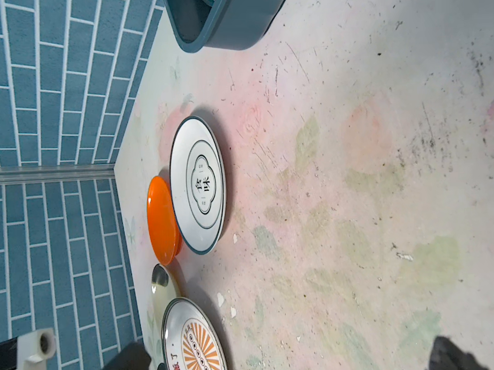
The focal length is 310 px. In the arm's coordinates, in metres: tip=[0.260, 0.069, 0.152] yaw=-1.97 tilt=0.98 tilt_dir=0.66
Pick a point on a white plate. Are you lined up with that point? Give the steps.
White plate: at (199, 193)
Spot straight below the gripper: (467, 264)
Error right in the image ≈ -0.356 m
Error up in the image ≈ 0.016 m
Image right, in the arm's axes = (cos(yaw), sin(yaw)) = (cos(-1.97), sin(-1.97)) = (-0.389, -0.921)
Image up, in the arm's axes = (-sin(yaw), cos(yaw)) = (0.921, -0.389)
Move = error right × image right + error up × image up = -0.356 × (-0.389, -0.921) + 0.016 × (0.921, -0.389) = (0.153, 0.322) m
Goal = tip + move = (0.260, 0.069) + (0.153, 0.322) = (0.413, 0.391) m
Length of the move = √(0.153² + 0.322²) = 0.357 m
Lined up (within 0.02 m)? 0.357 ≥ 0.02, so no
